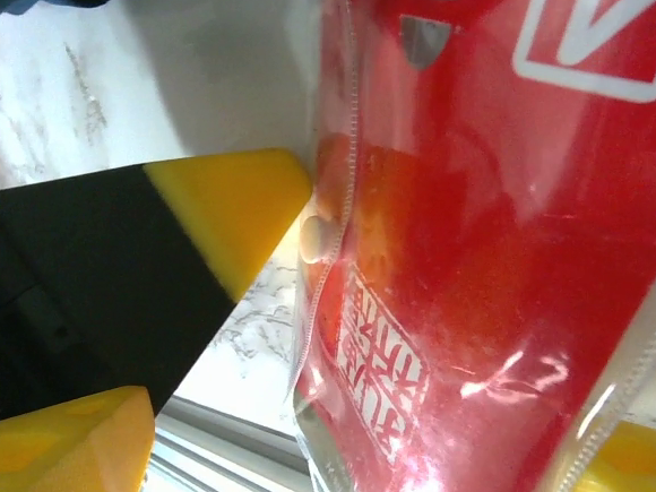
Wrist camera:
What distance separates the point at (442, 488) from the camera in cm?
Roughly 9.6 centimetres.

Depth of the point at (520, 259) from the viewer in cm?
Roughly 7.1 centimetres.

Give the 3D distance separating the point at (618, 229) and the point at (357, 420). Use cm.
Roughly 7.9 centimetres.

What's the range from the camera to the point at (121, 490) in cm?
Roughly 8.0 centimetres.

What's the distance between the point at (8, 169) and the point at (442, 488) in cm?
Roughly 32.4 centimetres.

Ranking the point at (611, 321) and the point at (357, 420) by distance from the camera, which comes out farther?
The point at (357, 420).

